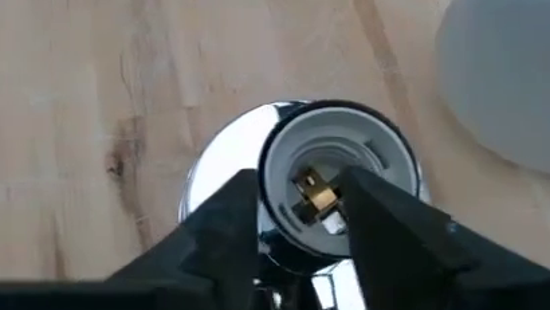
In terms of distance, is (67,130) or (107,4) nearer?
(67,130)

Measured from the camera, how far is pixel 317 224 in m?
0.107

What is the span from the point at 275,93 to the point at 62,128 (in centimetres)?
9.5

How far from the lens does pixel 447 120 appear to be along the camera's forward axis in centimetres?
20.1

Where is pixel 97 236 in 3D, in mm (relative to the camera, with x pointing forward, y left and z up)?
(174, 70, -32)

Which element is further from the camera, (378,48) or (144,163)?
(378,48)

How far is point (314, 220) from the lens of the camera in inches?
4.23

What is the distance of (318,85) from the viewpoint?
0.202m

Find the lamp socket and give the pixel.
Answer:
[340,169]

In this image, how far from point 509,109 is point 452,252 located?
0.425 feet

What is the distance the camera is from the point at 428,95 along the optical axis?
0.204 metres

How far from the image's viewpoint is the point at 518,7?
0.498 ft

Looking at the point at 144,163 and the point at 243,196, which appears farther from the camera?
the point at 144,163

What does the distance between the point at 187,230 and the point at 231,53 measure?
0.144 meters

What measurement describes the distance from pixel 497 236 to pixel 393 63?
0.288 ft

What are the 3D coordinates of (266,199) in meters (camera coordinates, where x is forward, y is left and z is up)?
(0.101, 0.002, -0.010)

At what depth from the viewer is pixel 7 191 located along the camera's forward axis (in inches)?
6.94

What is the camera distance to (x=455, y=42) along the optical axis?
0.562ft
